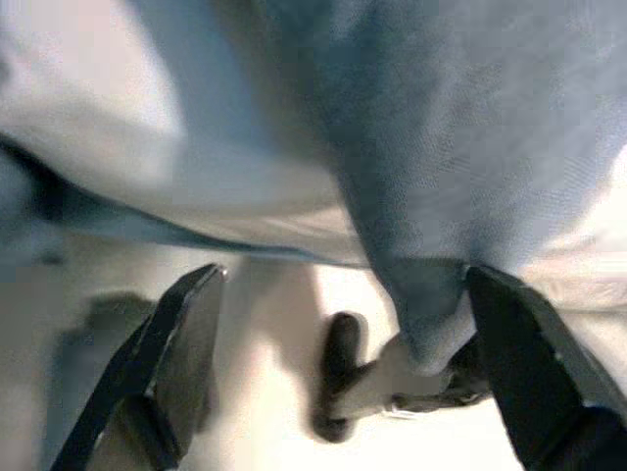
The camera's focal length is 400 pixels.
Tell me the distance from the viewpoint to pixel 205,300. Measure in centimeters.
9.3 centimeters
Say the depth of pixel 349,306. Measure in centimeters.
65.4 centimeters
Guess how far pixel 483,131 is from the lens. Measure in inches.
3.5 inches
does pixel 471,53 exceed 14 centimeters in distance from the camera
no
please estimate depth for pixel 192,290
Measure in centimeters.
8.7 centimeters
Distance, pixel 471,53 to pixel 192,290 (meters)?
0.077 meters
